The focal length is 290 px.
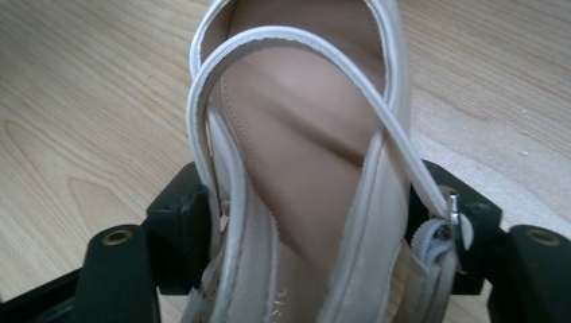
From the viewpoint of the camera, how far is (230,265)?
0.234 ft

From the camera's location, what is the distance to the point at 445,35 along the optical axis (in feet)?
0.39

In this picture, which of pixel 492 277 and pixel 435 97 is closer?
pixel 492 277

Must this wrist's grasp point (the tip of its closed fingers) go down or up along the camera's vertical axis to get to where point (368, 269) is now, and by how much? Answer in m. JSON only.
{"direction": "down", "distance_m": 0.020}

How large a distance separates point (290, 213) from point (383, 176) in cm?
4.6

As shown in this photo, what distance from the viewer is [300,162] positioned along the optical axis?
0.11 m

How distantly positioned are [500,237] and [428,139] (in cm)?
5.6

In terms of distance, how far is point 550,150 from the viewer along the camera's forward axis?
0.349 ft

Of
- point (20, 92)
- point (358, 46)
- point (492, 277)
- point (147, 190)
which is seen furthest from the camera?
point (20, 92)

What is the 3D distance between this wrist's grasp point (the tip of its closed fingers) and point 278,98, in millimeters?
33

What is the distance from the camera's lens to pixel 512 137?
0.359 ft

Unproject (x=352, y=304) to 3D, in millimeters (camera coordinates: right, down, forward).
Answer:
(16, 34, 69)

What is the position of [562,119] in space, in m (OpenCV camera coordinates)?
(0.102, -0.016, 0.107)

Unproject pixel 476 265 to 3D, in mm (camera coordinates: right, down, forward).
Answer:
(45, 25, 68)

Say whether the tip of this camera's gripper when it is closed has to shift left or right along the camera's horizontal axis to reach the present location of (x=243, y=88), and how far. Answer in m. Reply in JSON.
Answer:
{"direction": "left", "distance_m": 0.025}

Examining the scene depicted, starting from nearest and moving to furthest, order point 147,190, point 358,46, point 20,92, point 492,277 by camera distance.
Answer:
point 492,277
point 358,46
point 147,190
point 20,92

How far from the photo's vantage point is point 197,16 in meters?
0.15

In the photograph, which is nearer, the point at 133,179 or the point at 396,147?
the point at 396,147

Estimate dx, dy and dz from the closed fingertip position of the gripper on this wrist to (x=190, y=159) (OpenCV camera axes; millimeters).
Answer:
(-53, -7, 25)

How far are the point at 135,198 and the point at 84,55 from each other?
0.09 metres

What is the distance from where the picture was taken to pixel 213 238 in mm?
83

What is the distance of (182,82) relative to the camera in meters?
0.14

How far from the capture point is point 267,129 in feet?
0.38

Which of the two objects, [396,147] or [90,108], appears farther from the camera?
[90,108]

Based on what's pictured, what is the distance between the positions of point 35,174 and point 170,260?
137 millimetres

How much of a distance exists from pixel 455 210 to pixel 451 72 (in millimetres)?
72

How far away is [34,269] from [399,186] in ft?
0.59
